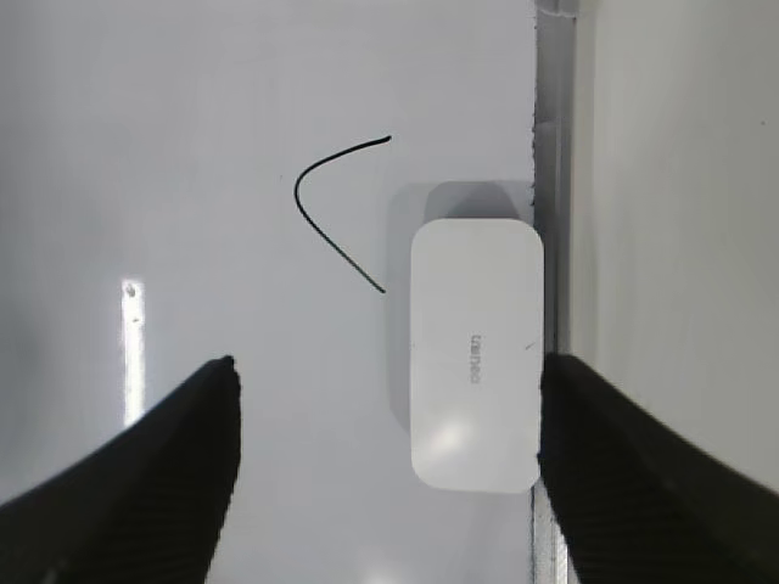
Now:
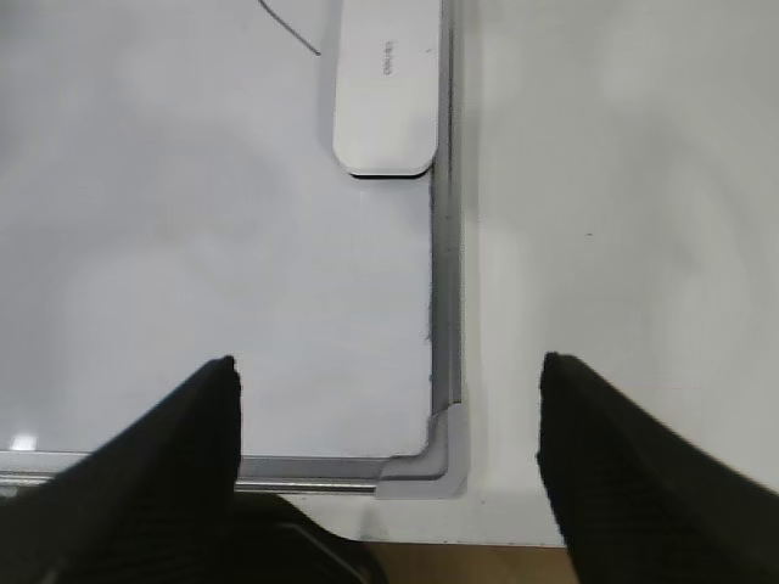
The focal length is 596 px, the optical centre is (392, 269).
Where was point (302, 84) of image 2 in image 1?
[365, 344]
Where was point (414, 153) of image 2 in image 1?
[511, 487]
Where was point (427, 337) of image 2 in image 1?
out of view
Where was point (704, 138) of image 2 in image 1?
out of view
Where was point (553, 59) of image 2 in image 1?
[703, 306]
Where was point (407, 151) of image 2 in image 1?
[502, 483]
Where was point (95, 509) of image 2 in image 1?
on the gripper
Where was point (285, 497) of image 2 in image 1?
out of view
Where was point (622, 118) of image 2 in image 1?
out of view
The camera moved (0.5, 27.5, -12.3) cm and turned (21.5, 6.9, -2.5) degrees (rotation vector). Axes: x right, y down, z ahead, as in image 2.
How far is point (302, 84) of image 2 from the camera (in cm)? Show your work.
Same point in image 1: (365, 344)
Lens distortion: small
With the camera's turn undone = (365, 344) rotated by (-21.5, -6.9, 2.5) degrees = (274, 595)
Shift in y = 595 - 84 = 511 px
Pixels from centre = 595 - 269 = 326 px
Depth = (focal length · move down - pixels from centre · move ahead) / shift = (596 · 27.5 - 326 · (-12.3)) / 511 = (16390 - (-4009.8)) / 511 = 20399.8 / 511 = 39.9 cm
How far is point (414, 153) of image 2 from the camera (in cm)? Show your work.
Same point in image 1: (511, 487)
Lens distortion: small
With the camera's turn undone = (511, 487) rotated by (-21.5, -6.9, 2.5) degrees = (440, 795)
Shift in y = 795 - 153 = 642 px
Pixels from centre = 795 - 269 = 526 px
Depth = (focal length · move down - pixels from centre · move ahead) / shift = (596 · 27.5 - 526 · (-12.3)) / 642 = (16390 - (-6469.8)) / 642 = 22859.8 / 642 = 35.6 cm
